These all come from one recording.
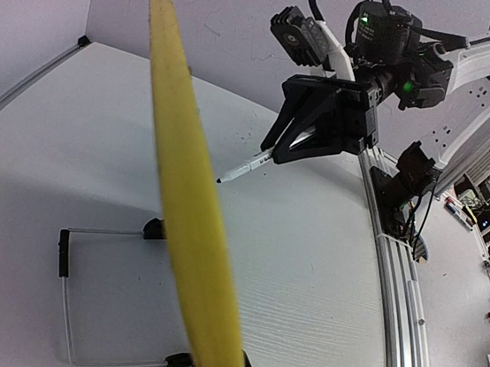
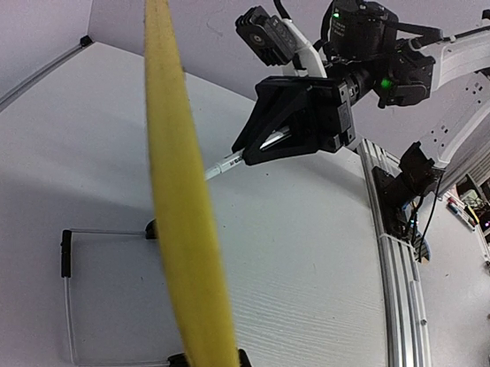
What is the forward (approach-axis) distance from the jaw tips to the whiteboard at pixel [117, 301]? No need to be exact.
16 cm
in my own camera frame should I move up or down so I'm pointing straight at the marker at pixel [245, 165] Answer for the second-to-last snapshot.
up
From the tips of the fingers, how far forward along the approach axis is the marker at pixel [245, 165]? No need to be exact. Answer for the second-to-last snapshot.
17 cm
